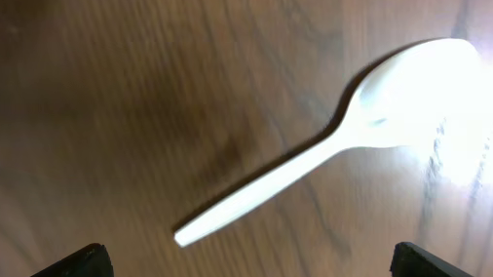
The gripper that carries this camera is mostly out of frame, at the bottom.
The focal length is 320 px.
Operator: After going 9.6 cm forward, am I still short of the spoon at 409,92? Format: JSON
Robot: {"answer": false}
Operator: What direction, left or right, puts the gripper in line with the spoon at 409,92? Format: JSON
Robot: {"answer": "right"}
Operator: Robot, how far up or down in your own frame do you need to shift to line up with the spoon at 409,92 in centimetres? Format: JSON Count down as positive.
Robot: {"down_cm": -4}
